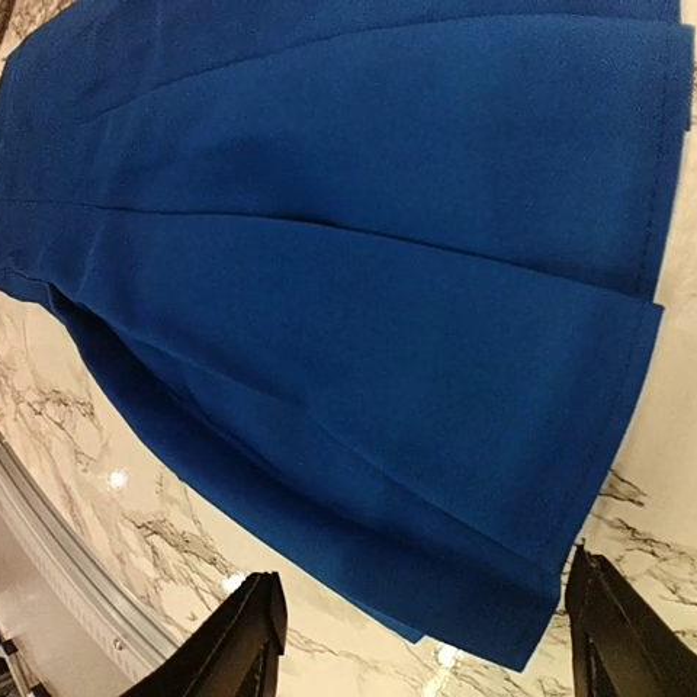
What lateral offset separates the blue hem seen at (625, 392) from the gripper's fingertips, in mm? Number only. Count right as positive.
+57
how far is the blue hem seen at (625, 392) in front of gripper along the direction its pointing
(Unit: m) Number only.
0.046
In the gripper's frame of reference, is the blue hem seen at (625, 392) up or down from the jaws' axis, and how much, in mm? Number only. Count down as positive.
-21
